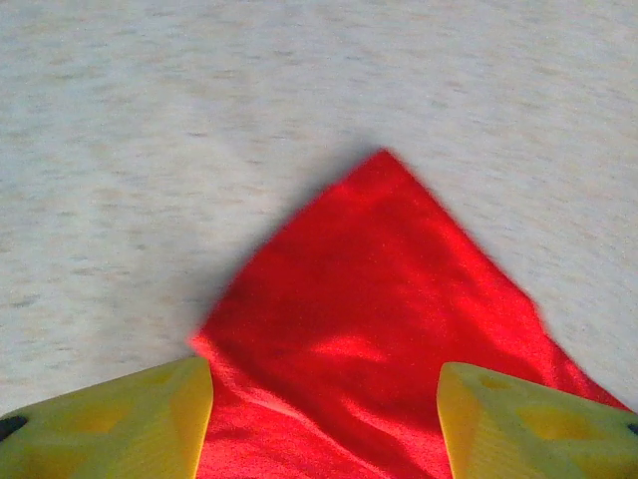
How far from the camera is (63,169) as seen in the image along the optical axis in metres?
0.170

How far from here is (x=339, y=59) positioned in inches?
8.52

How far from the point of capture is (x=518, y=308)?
0.789 feet

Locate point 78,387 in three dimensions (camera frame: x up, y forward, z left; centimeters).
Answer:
(-6.6, 17.2, 10.8)

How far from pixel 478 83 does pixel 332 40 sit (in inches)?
4.11

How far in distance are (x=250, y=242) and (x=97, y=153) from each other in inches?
3.19

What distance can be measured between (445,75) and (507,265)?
13.2 centimetres

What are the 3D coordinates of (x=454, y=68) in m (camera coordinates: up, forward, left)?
(0.108, 0.245, -0.086)

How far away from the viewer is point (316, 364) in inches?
7.60

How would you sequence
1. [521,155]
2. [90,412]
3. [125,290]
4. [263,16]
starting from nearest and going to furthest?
[90,412] → [125,290] → [263,16] → [521,155]

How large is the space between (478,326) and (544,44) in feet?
0.677

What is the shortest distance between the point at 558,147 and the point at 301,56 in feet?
0.651

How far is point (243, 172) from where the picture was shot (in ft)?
0.649

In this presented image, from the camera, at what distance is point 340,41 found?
0.217 meters

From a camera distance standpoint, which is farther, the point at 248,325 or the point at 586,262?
the point at 586,262

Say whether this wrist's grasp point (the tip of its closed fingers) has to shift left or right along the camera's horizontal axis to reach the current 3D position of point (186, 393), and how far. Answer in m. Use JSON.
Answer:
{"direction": "left", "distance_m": 0.028}

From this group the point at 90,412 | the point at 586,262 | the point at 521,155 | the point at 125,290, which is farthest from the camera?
the point at 586,262

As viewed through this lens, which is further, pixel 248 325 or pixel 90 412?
pixel 248 325

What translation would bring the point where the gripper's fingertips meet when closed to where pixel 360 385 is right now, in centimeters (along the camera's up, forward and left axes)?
(-4.2, 10.9, -2.0)

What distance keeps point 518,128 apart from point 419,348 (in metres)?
0.167

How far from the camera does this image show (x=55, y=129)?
16.9 cm

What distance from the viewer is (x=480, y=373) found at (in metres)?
0.083

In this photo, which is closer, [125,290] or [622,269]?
[125,290]

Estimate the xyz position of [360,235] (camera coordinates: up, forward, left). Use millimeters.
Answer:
(2, 215, -23)

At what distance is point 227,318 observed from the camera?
18.4 cm

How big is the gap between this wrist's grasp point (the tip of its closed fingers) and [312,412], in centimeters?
11.0

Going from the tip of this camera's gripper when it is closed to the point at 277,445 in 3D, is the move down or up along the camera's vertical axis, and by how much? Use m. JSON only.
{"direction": "down", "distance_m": 0.069}
